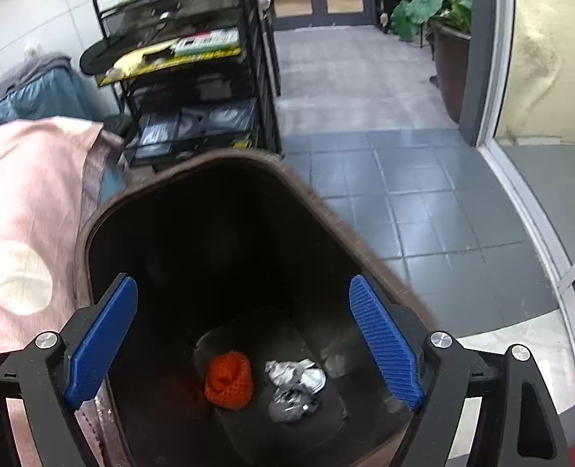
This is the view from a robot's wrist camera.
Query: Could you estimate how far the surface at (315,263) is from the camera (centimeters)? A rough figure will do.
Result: 30 cm from the camera.
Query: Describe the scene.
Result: A gripper with blue pads is held over a dark bin with a few crumpled items at the bottom, one reddish-orange and others whitish. Around it are a pinkish cloth, a black shelf rack and a grey tiled floor. A green potted plant stands in the background near a doorway.
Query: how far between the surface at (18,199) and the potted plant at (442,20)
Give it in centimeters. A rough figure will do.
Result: Close to 209 cm.
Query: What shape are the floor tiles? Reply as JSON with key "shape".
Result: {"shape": "rectangular"}
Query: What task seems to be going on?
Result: Putting trash in a bin, or taking it out
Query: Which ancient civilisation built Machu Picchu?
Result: The Inca
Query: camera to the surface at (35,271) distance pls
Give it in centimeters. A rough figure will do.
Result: 19 cm, roughly.
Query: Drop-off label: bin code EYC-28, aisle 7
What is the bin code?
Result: EYC-28
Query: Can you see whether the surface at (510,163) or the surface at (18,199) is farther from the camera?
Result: The surface at (510,163) is the farther one.
